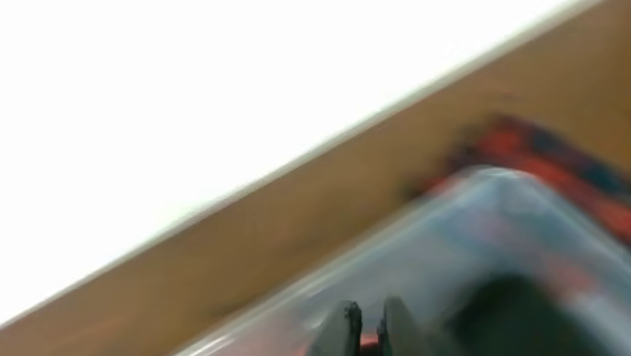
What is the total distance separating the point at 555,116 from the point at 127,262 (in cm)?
50.5

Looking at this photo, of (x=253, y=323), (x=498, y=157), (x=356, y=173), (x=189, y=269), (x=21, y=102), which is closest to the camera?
(x=253, y=323)

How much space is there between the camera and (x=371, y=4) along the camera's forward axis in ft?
1.489

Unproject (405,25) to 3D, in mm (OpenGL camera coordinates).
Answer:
(101, 170, -492)

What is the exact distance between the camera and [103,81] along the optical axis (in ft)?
1.227

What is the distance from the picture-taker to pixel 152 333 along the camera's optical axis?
430 millimetres

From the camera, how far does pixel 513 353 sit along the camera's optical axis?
0.274m

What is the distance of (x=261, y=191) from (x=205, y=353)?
0.258 m

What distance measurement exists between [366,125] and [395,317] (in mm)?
484

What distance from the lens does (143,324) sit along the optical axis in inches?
17.25

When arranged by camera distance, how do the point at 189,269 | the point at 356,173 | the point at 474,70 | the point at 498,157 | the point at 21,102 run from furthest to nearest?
the point at 474,70 > the point at 356,173 > the point at 189,269 > the point at 498,157 > the point at 21,102

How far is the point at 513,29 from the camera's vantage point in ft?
1.933

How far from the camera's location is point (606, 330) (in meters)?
0.265

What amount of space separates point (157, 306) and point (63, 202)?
0.417 feet

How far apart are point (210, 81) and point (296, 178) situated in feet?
0.512

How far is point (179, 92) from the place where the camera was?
411 millimetres

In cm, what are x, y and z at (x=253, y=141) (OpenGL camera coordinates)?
(-6.4, 3.9, -48.3)

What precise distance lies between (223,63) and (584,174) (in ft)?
1.115

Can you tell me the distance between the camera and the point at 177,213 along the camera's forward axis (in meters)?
0.491

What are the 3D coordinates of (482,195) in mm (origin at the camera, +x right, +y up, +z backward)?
(114, -12, -298)

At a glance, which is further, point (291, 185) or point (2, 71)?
point (291, 185)

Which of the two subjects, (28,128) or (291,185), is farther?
(291,185)

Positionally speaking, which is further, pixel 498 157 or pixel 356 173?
pixel 356 173
